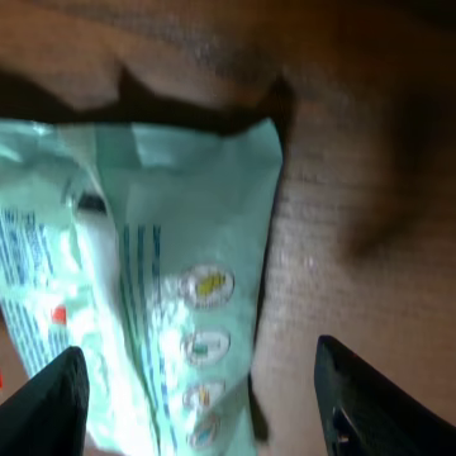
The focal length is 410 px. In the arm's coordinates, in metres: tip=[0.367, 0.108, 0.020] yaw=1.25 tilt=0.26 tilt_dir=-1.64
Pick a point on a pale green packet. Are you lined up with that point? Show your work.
Pale green packet: pixel (185, 183)
Where the gripper would land: (197, 355)
Gap right in the picture ≈ -0.005 m
Gap up in the picture ≈ 0.041 m
Picture right, in the arm's axes = (cos(yaw), sin(yaw)) = (cos(1.25), sin(1.25)) = (0.315, 0.949)
Picture up, in the arm's axes = (-sin(yaw), cos(yaw)) = (-0.949, 0.315)
Move = gap right × picture right + gap up × picture up = -0.005 × (0.315, 0.949) + 0.041 × (-0.949, 0.315) = (-0.040, 0.008) m
Target = tip + move = (0.367, 0.108) + (-0.040, 0.008) = (0.327, 0.116) m
Distance to move = √((-0.040)² + 0.008²) = 0.041 m
Lined up (within 0.02 m)? 0.041 ≥ 0.02, so no
